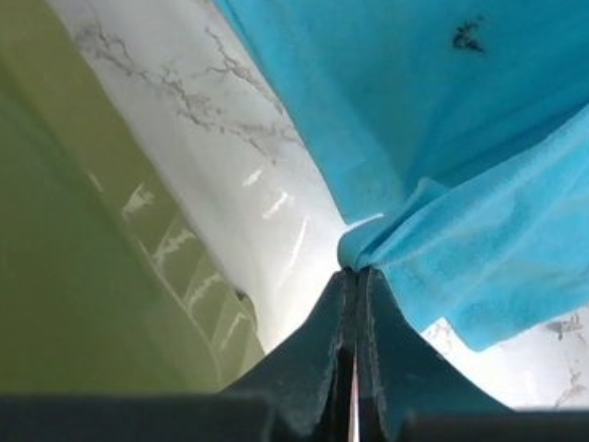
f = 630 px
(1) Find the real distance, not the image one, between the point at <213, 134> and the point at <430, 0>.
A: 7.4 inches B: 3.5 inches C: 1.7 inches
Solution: B
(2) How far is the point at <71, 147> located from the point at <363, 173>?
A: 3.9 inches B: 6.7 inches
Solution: A
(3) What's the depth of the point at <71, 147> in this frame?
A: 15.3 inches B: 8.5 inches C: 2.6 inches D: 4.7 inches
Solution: B
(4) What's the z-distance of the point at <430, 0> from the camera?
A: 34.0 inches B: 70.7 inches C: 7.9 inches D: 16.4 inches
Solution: C
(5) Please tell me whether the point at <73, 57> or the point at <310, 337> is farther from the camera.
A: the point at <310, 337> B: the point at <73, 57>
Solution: B
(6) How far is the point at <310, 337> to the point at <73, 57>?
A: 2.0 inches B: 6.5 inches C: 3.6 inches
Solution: B
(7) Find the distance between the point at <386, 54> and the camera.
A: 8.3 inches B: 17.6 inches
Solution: A
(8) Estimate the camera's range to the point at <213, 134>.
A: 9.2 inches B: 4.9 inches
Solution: A
